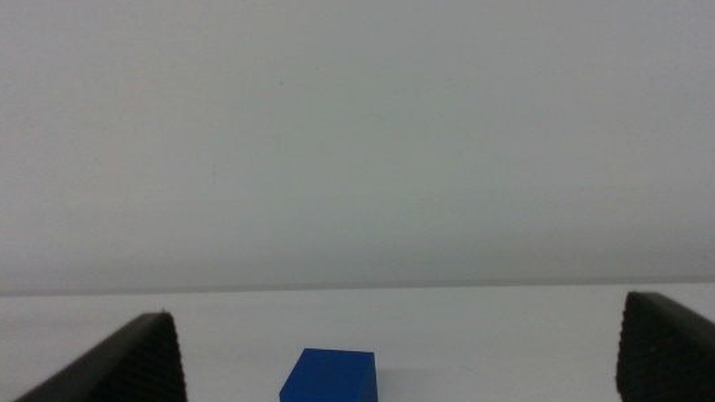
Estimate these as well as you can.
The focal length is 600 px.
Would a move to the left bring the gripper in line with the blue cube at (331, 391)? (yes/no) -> Yes.
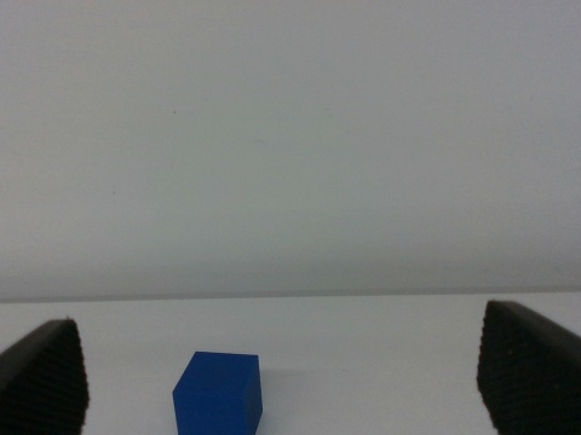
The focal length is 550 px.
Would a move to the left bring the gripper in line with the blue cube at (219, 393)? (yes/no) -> Yes.
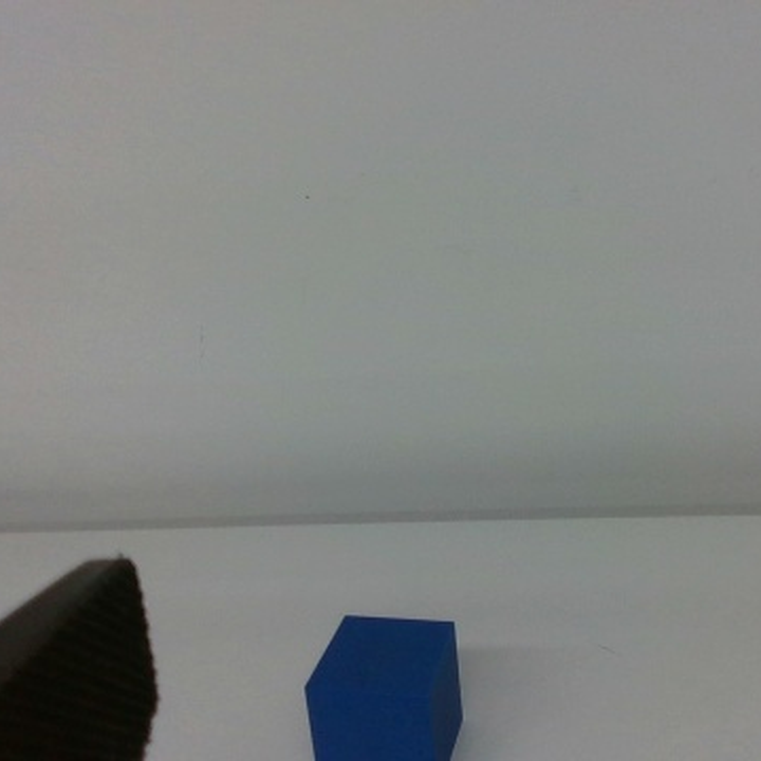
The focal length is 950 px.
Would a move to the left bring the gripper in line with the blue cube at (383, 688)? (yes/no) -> Yes.
